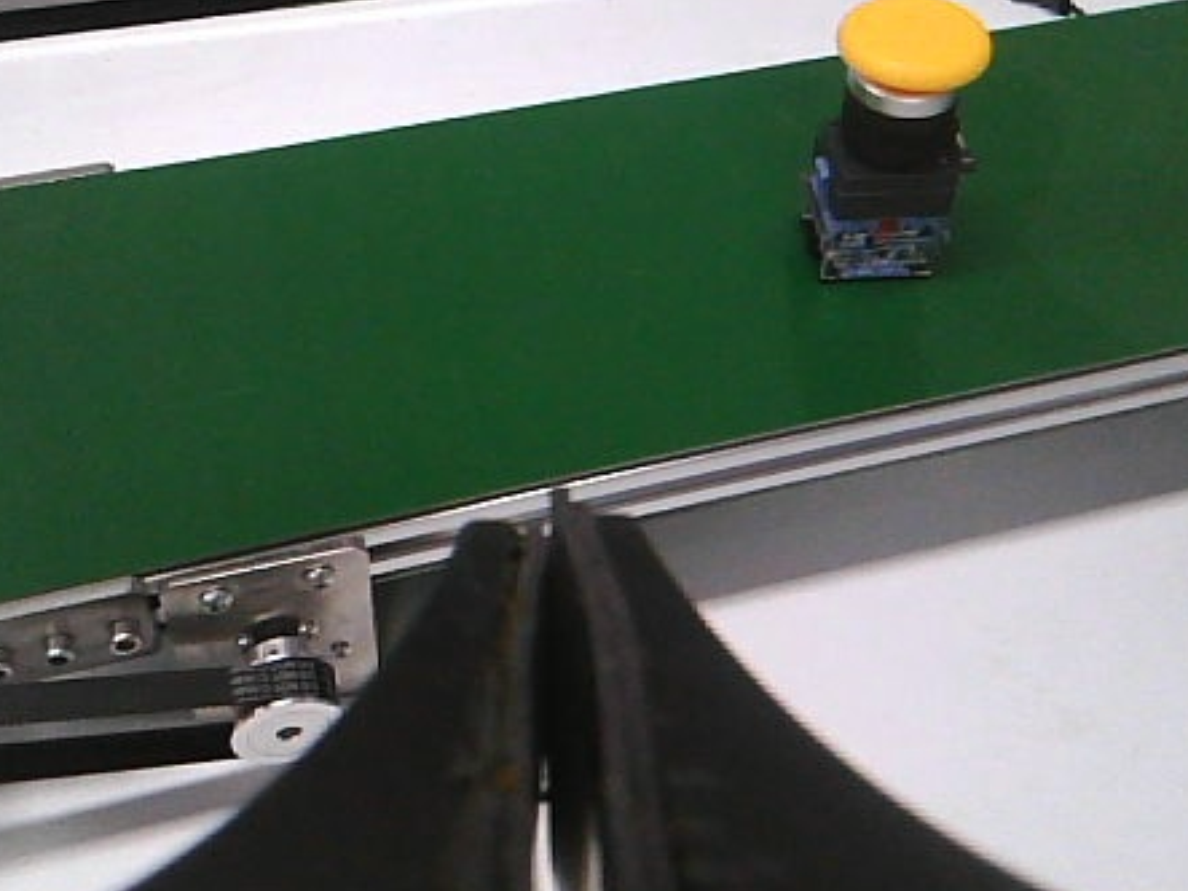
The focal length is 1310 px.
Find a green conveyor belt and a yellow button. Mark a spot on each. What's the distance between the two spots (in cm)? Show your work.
Green conveyor belt: pixel (148, 369), depth ≈ 35.1 cm
Yellow button: pixel (910, 41), depth ≈ 32.5 cm
Gap in the image plane ≈ 21.2 cm
Depth gap = 35.1 − 32.5 = 2.6 cm
Straight-line distance = √(gap in the image plane² + depth gap²) = √(21.2² + 2.6²) = 21.4 cm
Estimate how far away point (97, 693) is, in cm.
29.9
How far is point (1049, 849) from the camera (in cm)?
33.2
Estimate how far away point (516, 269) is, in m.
0.377
